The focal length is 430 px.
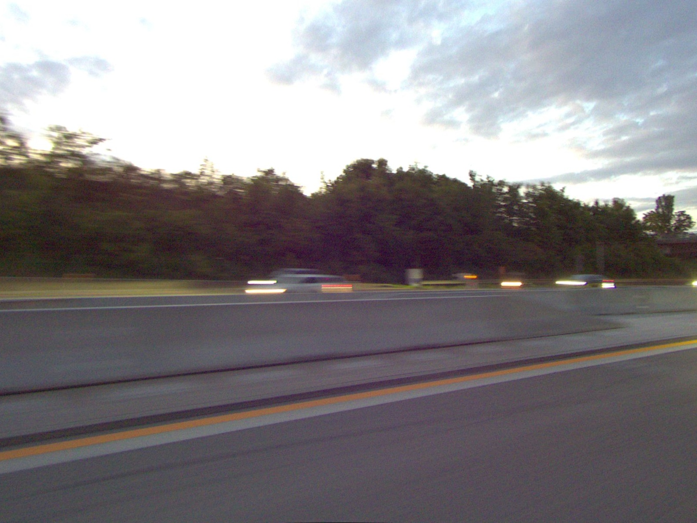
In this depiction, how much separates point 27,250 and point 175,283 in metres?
10.0

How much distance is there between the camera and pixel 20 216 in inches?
1139

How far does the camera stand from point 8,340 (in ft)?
14.6

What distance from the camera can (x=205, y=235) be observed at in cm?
3424

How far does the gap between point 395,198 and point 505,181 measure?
72.1ft

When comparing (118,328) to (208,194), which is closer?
(118,328)

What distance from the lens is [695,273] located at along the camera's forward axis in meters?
73.0

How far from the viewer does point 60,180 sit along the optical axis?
1471 inches

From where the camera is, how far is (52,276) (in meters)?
26.9

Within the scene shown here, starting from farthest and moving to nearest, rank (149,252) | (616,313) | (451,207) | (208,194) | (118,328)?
(451,207), (208,194), (149,252), (616,313), (118,328)

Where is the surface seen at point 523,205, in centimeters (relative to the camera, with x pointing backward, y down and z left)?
(-5852, -723, -2365)

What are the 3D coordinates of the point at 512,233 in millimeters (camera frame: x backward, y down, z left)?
(-57446, -3505, -21825)

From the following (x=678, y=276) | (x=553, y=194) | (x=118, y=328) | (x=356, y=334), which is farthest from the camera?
(x=678, y=276)

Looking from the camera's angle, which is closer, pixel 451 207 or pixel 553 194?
pixel 451 207

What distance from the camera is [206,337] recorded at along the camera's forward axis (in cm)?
552

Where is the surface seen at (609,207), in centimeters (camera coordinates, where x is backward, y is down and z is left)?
(-7283, -871, -4368)

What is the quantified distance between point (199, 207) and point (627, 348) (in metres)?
40.6

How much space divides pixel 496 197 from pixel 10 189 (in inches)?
2115

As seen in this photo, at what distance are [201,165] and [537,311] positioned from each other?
41810 millimetres

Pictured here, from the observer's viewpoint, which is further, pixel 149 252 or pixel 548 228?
pixel 548 228

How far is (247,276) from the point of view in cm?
3475

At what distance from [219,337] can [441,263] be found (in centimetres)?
4363

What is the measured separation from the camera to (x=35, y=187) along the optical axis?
103 feet
